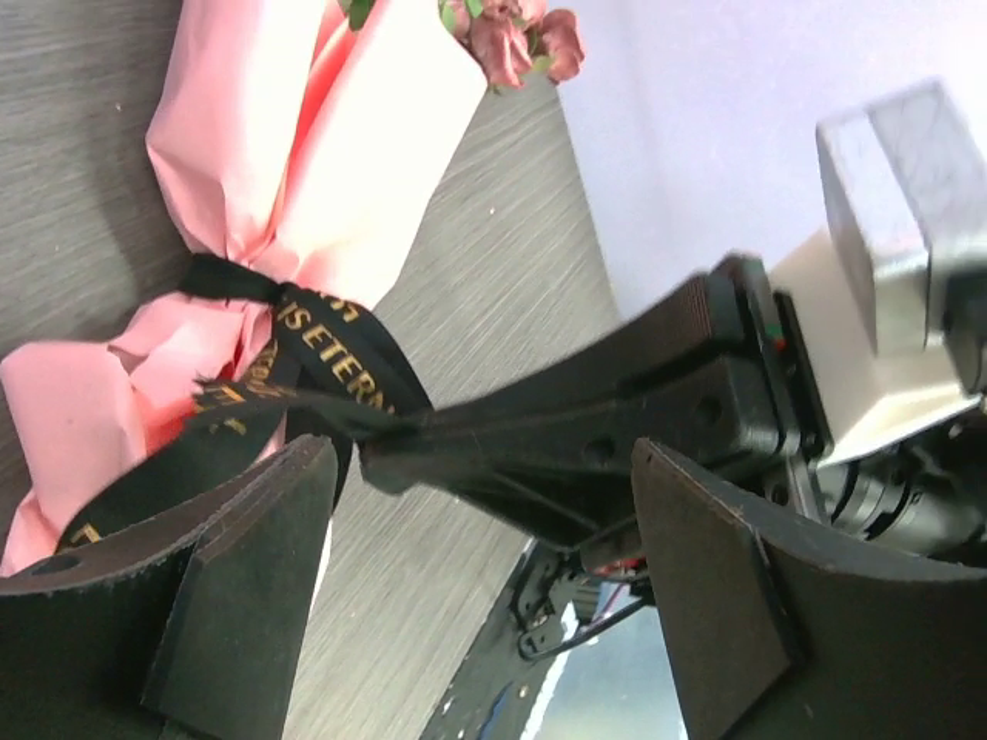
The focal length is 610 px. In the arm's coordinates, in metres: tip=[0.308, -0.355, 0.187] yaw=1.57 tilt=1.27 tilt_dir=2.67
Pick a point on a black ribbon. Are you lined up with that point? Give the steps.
Black ribbon: at (333, 369)
Going straight down, the gripper lands at: (133, 452)
Offset right in the image ≈ 0.028 m
Offset up in the image ≈ 0.030 m
Image right, in the arm's axes = (cos(yaw), sin(yaw)) = (cos(1.57), sin(1.57)) = (0.001, 1.000)
Image up, in the arm's axes = (-sin(yaw), cos(yaw)) = (-1.000, 0.001)
Move = offset right · image right + offset up · image up = 0.028 · (0.001, 1.000) + 0.030 · (-1.000, 0.001) = (-0.030, 0.028) m
New position = tip + move = (0.308, -0.355) + (-0.030, 0.028) = (0.278, -0.327) m
Distance to move = √((-0.030)² + 0.028²) = 0.041 m
Lined up (within 0.02 m)? 0.041 ≥ 0.02, so no
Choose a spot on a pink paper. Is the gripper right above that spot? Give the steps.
Pink paper: at (303, 137)
Going straight down, the gripper lands at: (133, 452)
Offset right in the image ≈ 0.029 m
Offset up in the image ≈ 0.130 m
Image right, in the arm's axes = (cos(yaw), sin(yaw)) = (cos(1.57), sin(1.57)) = (0.001, 1.000)
Image up, in the arm's axes = (-sin(yaw), cos(yaw)) = (-1.000, 0.001)
Move = offset right · image right + offset up · image up = 0.029 · (0.001, 1.000) + 0.130 · (-1.000, 0.001) = (-0.130, 0.029) m
New position = tip + move = (0.308, -0.355) + (-0.130, 0.029) = (0.178, -0.326) m
Distance to move = √((-0.130)² + 0.029²) = 0.133 m
Lined up (within 0.02 m)? 0.133 ≥ 0.02, so no
